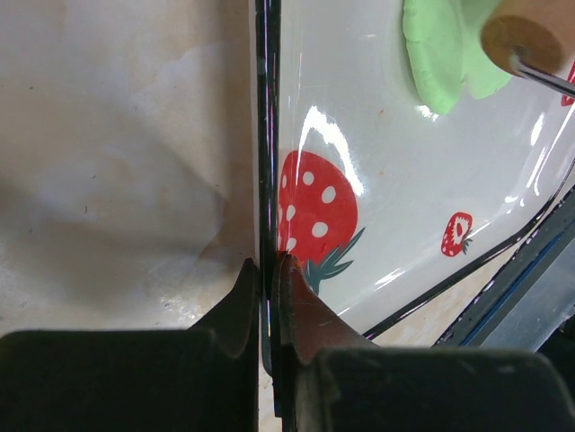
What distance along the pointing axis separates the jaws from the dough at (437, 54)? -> 0.059 metres
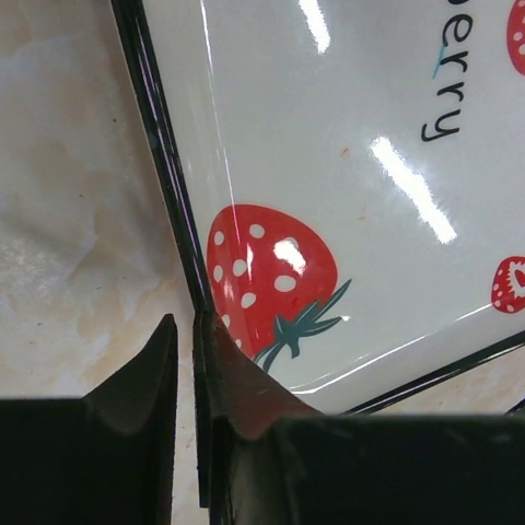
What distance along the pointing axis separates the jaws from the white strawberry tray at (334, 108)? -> 0.053 metres
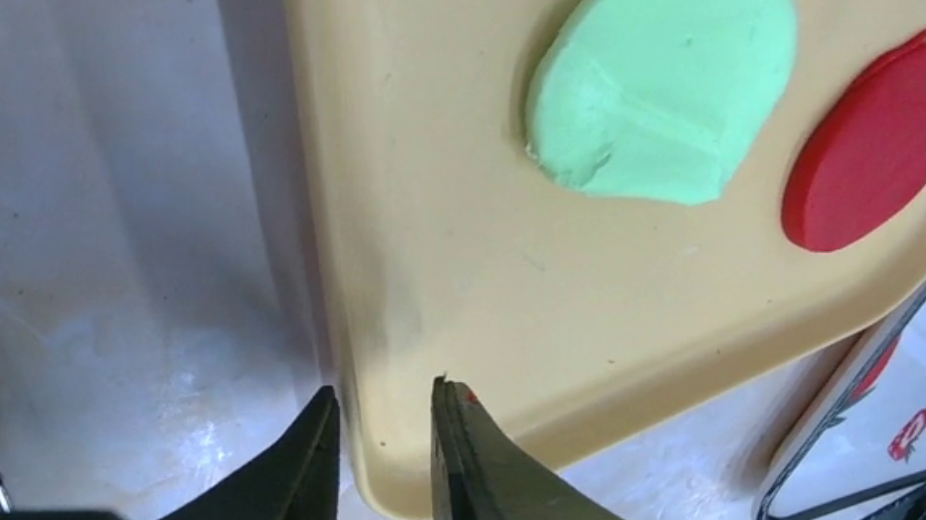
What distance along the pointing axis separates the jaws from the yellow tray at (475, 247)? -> 0.027 metres
